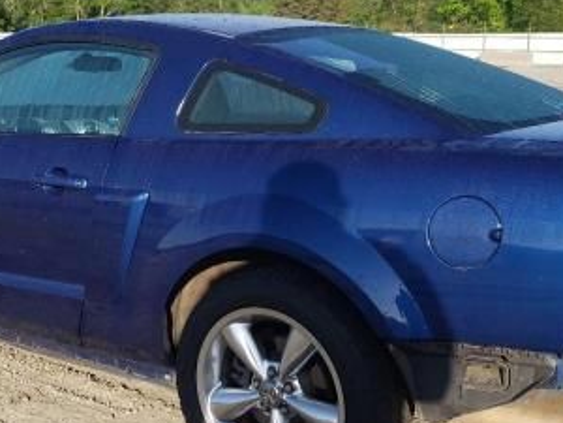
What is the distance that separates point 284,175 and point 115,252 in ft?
2.38

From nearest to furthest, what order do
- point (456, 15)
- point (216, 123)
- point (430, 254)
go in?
point (430, 254) < point (216, 123) < point (456, 15)

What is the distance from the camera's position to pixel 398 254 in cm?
273

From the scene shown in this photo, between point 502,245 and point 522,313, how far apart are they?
19 cm

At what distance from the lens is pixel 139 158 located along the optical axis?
3.29m

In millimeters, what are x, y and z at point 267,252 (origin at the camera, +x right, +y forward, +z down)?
(-46, 2980, 131)

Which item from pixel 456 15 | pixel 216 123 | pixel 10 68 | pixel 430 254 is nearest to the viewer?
pixel 430 254

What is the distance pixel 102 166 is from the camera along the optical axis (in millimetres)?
3361

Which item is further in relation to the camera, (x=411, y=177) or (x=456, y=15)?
(x=456, y=15)

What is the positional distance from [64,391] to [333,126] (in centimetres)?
184

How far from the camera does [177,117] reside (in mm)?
3299

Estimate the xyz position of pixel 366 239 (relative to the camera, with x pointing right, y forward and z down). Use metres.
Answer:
(0.25, 2.78, 0.08)

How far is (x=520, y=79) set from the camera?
13.1ft

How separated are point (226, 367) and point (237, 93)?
0.93m

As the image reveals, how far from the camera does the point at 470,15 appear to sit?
73.6m

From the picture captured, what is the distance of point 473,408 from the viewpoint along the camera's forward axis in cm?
270

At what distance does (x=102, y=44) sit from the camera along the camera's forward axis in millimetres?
3613

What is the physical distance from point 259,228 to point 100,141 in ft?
2.69

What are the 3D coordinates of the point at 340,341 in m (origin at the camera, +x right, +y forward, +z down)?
(0.18, 2.82, 0.39)

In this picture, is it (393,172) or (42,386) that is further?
(42,386)

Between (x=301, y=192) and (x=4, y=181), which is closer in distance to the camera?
(x=301, y=192)

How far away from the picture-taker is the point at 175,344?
3326mm

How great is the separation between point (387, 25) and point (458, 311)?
72.9 meters
